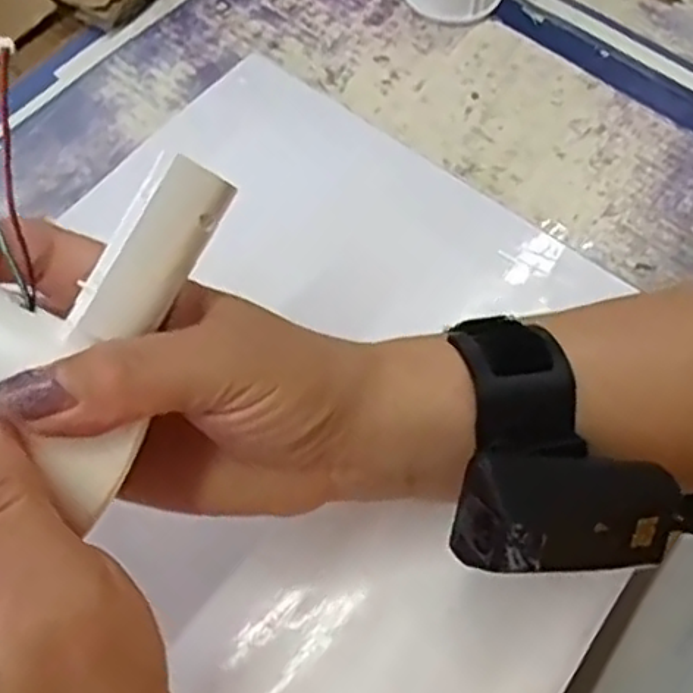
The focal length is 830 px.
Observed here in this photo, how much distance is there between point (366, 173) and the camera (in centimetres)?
39.8

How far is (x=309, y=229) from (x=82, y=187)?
0.11 metres

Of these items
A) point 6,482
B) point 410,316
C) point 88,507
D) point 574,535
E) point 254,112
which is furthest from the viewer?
point 254,112

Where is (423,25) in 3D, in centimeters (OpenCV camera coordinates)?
(4.3, -17.8, 45.2)

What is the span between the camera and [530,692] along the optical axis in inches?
11.78

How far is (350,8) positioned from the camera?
45.7 centimetres

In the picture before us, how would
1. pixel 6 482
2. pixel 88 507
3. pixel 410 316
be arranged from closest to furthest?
pixel 6 482
pixel 88 507
pixel 410 316

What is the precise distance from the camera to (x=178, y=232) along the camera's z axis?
22.2 cm

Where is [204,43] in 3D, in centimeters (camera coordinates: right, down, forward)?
(-7.6, -16.3, 44.2)

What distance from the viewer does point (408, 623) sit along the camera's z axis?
31.6 cm

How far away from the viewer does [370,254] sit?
0.38 meters

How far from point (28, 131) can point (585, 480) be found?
1.057 feet

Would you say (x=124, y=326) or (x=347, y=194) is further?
(x=347, y=194)

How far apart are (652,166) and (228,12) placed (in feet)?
0.80

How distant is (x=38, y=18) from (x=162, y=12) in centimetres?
6.4

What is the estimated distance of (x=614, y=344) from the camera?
0.29 m

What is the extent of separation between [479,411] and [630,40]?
0.959 ft

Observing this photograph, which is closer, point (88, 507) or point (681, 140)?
point (88, 507)

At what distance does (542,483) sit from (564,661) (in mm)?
90

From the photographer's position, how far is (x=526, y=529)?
232 mm

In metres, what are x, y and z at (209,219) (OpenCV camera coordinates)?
(-0.037, -0.034, 0.224)

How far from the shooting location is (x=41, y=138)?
41.6cm
